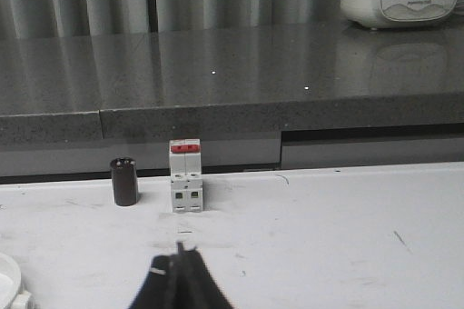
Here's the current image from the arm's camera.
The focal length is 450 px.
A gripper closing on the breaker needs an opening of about 33mm.
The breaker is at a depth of 490mm.
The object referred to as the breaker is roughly 81mm long.
